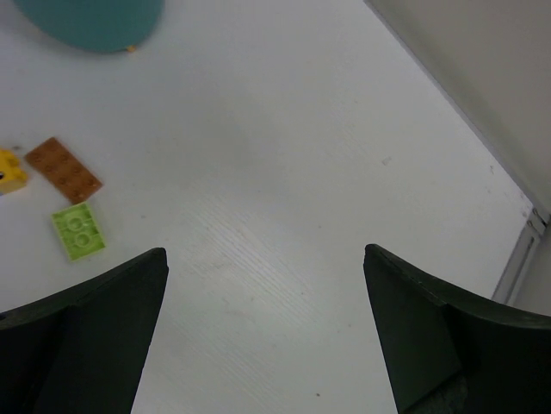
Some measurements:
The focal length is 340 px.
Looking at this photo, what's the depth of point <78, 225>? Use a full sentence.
The camera's distance to point <78, 225> comes out to 0.309 meters.

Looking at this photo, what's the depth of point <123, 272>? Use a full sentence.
The camera's distance to point <123, 272> comes out to 0.110 meters.

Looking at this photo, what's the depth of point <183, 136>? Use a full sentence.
The camera's distance to point <183, 136> comes out to 0.377 meters.

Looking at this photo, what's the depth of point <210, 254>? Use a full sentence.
The camera's distance to point <210, 254> comes out to 0.366 meters.

